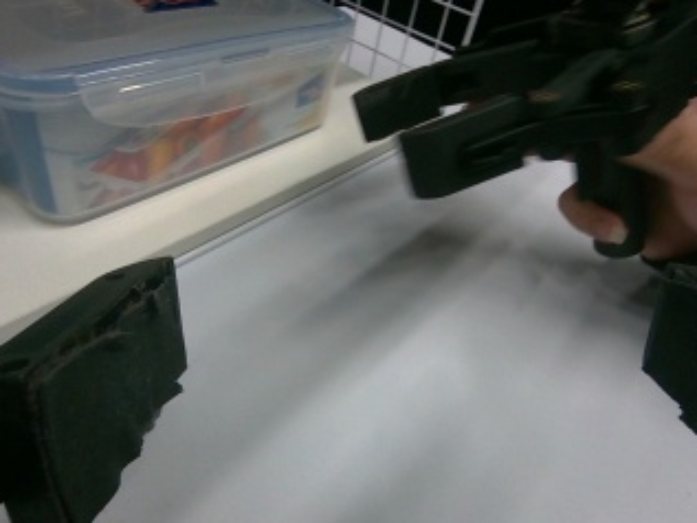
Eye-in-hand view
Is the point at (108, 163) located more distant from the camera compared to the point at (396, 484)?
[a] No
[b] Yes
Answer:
b
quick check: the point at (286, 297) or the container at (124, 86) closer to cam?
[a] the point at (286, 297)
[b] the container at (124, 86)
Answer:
b
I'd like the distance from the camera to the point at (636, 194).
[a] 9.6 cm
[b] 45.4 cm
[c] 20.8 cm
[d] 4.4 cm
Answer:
c
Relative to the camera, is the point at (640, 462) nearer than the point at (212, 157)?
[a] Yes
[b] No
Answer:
a
